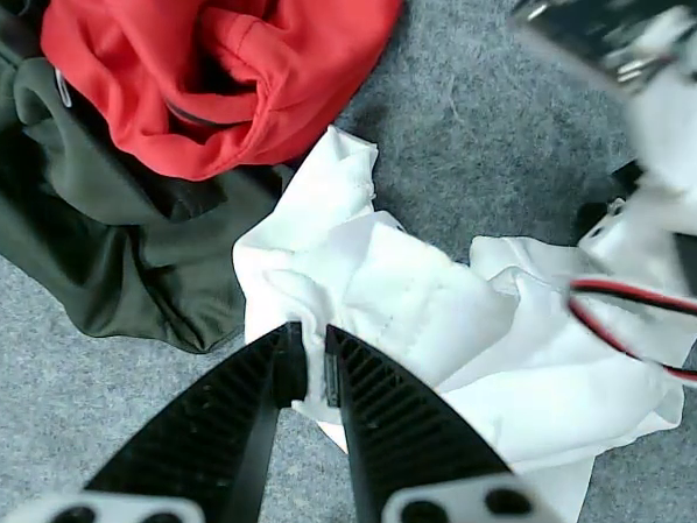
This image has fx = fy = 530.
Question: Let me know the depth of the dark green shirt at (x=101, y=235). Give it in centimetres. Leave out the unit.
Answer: 24.9

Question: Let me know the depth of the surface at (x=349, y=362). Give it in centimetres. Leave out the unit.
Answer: 11.9

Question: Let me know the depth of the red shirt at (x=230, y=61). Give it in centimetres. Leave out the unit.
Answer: 18.1

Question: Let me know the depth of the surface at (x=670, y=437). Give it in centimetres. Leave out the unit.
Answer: 28.2

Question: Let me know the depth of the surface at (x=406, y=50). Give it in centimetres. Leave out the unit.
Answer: 25.0

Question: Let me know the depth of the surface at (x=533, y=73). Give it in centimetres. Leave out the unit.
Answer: 25.0

